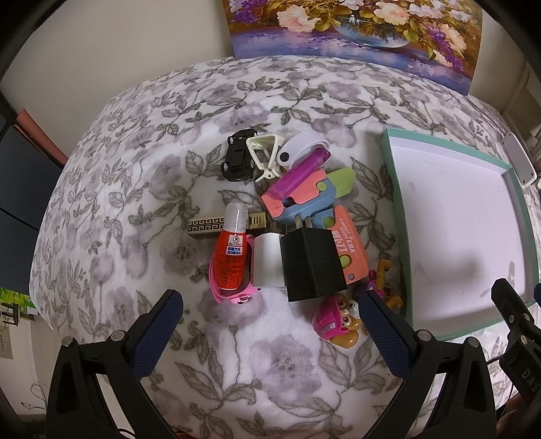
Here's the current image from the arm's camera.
Q: From the camera's point of view, is the white block at pixel (x=267, y=260) or the gold patterned bar at pixel (x=206, y=229) farther away? Format: JSON
A: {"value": "gold patterned bar"}
Q: Is the separation between the red bottle at pixel (x=232, y=258) and the camera under 10cm? Format: JSON
A: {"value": false}
Q: Is the distance from the camera to the orange box at pixel (x=348, y=250) greater than the distance to the black plug adapter at pixel (x=313, y=265)? Format: JSON
A: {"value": true}
Q: I want to know how far the gold patterned bar at pixel (x=206, y=229) is from point (x=267, y=142). (Unit: cm) Format: JSON
A: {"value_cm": 10.1}
Q: How far does the camera sit from the purple lighter at pixel (x=299, y=174) in cm? Format: JSON
A: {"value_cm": 18.6}
Q: Estimate the distance that separates the white block at pixel (x=267, y=260) and the purple lighter at pixel (x=299, y=174). (Unit: cm) Format: JSON
A: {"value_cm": 8.5}
Q: does the black toy car at pixel (x=238, y=155) sit further than 50cm away from the lens
Format: JSON
A: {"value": false}
Q: Checking: how far is point (x=253, y=187) from the orange box at pixel (x=348, y=250) in cm? Format: JSON
A: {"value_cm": 12.0}
